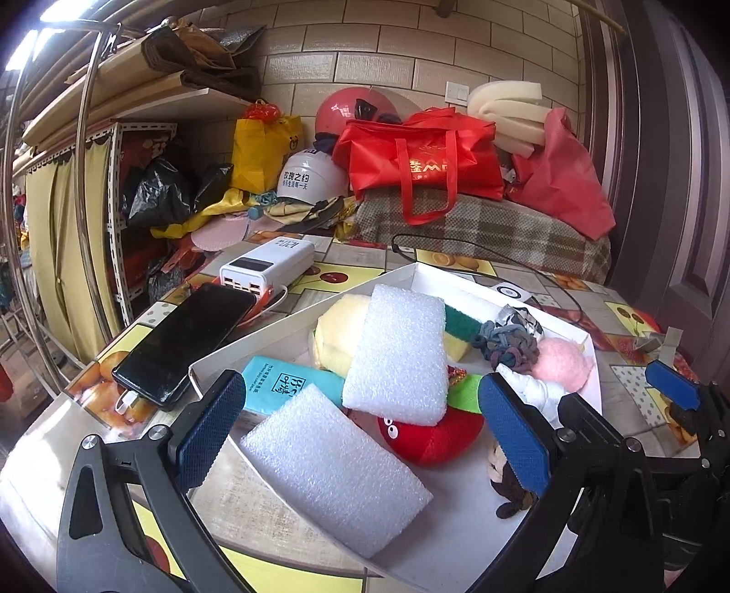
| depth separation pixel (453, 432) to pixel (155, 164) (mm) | 487 |
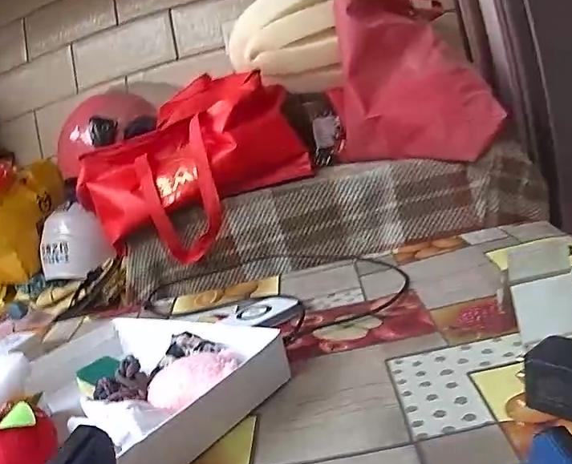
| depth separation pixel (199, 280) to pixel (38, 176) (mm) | 207 |
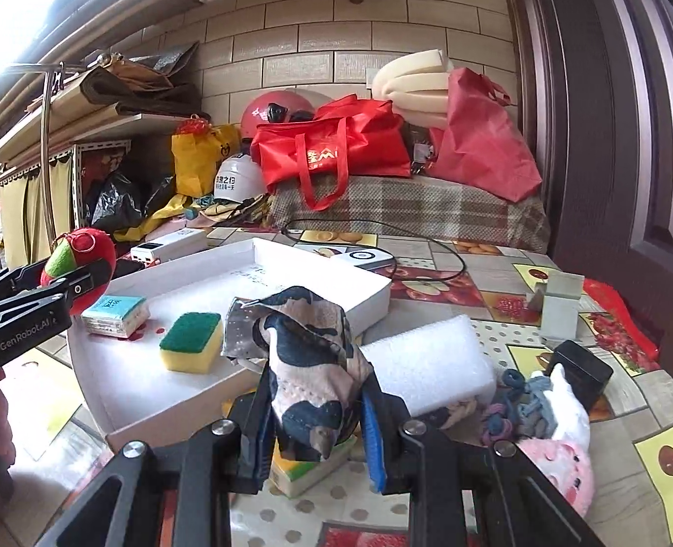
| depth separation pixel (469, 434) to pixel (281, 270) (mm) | 244 |
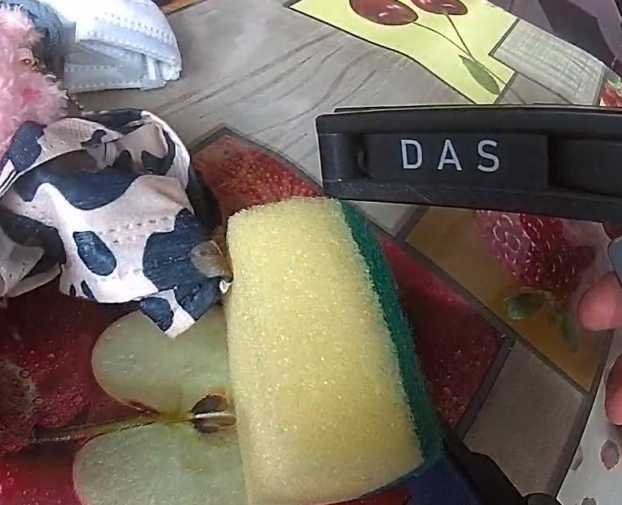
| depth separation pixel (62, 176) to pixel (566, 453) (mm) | 30 |
